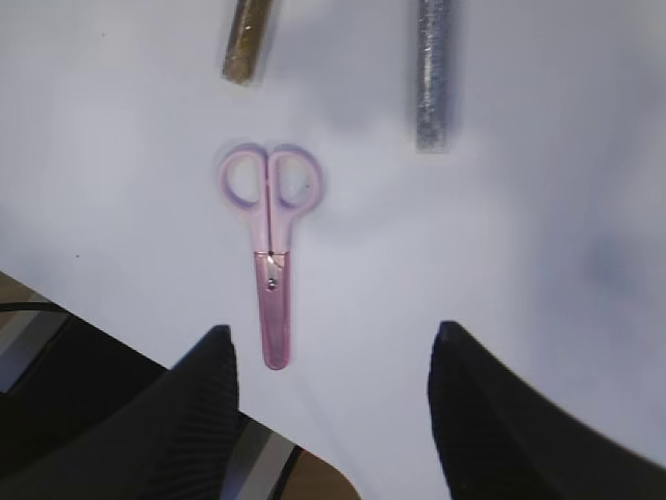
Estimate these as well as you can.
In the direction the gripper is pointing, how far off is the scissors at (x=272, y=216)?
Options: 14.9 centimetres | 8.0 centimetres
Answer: 14.9 centimetres
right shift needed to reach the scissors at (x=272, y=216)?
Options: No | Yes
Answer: No
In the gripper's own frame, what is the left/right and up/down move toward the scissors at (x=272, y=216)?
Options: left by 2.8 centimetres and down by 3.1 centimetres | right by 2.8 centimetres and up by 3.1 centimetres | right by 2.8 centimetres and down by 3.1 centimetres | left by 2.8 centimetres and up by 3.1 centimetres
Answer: left by 2.8 centimetres and down by 3.1 centimetres
